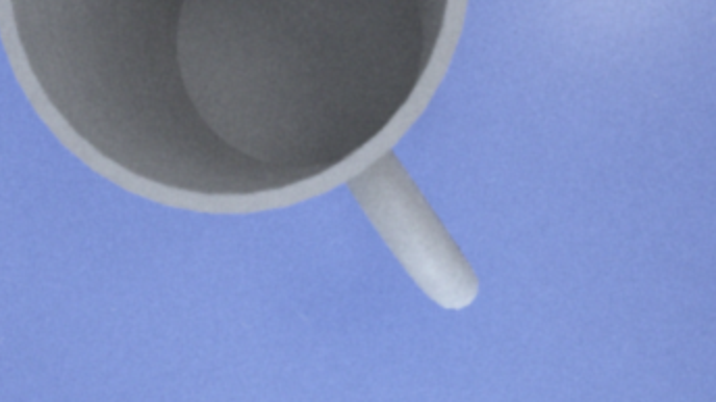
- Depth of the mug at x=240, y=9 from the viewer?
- Approx. 194 millimetres.
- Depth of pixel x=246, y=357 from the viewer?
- Approx. 209 millimetres.
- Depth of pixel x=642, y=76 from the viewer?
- Approx. 196 millimetres.
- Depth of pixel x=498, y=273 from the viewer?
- Approx. 203 millimetres.
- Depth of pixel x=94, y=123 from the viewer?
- Approx. 119 millimetres.
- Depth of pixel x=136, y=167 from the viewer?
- Approx. 114 millimetres.
